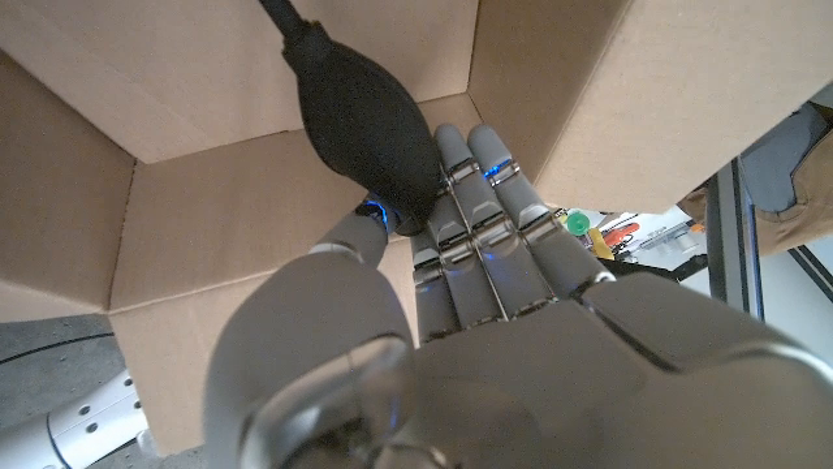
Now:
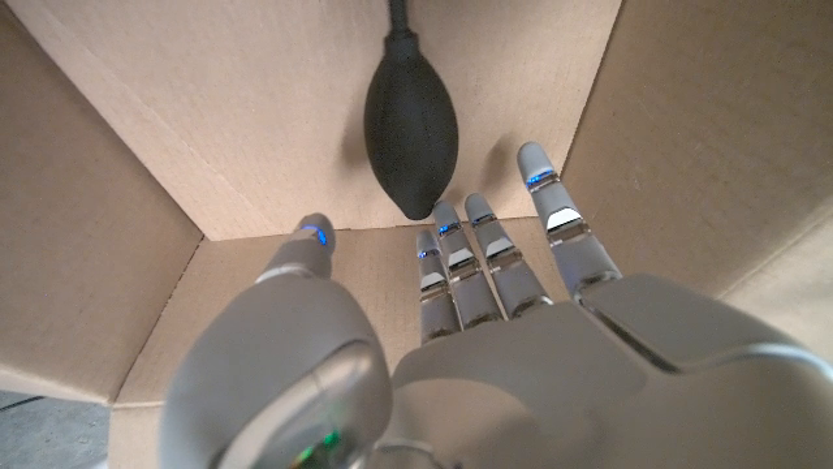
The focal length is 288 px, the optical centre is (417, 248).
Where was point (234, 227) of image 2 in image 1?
[168, 145]
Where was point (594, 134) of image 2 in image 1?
[490, 1]
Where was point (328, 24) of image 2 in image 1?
out of view
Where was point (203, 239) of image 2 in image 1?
[137, 163]
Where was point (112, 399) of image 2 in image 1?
[106, 307]
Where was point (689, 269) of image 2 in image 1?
[552, 101]
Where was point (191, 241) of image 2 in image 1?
[125, 166]
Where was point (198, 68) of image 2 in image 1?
out of view
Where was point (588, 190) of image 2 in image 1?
[492, 58]
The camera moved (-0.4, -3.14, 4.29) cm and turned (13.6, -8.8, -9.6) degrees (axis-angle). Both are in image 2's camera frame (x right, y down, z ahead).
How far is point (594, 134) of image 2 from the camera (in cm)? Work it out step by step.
In image 1: (490, 1)
Lens distortion: small, but non-square pixels can throw off triangulation
Depth by eye: about 18.3 cm
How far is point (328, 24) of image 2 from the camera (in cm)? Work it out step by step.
In image 1: out of view, so can't triangulate
Depth by eye: about 14.8 cm
